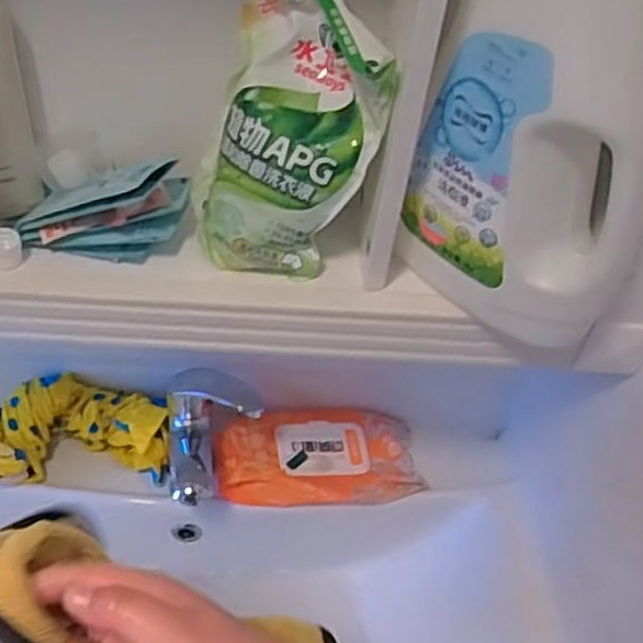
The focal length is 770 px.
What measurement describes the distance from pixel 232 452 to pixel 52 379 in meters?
0.205

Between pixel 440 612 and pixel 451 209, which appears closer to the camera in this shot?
pixel 451 209

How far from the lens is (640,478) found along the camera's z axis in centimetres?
64.2

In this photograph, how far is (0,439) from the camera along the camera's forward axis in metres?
0.760

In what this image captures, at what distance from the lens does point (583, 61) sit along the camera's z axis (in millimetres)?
445

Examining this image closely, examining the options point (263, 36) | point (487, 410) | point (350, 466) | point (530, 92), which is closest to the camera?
point (530, 92)

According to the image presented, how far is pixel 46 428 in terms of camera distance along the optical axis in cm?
78.7

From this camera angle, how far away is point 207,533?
2.827ft

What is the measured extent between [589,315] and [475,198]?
121 millimetres

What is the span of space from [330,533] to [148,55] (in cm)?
53.3

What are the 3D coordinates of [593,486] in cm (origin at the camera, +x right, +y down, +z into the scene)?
(24.9, 15.3, 71.2)

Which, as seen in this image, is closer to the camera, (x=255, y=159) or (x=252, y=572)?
(x=255, y=159)

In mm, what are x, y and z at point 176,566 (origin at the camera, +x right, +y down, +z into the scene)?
(-164, 276, 842)

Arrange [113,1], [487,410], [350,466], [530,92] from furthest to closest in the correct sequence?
[487,410], [350,466], [113,1], [530,92]

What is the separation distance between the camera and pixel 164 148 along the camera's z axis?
65.2cm

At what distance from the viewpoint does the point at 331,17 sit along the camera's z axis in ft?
1.561

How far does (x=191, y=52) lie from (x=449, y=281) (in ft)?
0.892

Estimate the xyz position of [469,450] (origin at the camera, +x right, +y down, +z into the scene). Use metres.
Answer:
(0.182, 0.161, 0.952)

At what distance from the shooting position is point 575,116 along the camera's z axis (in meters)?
0.455

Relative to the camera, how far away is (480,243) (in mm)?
529

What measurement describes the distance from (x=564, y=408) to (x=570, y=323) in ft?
0.948

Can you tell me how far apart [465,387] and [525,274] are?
0.434 m
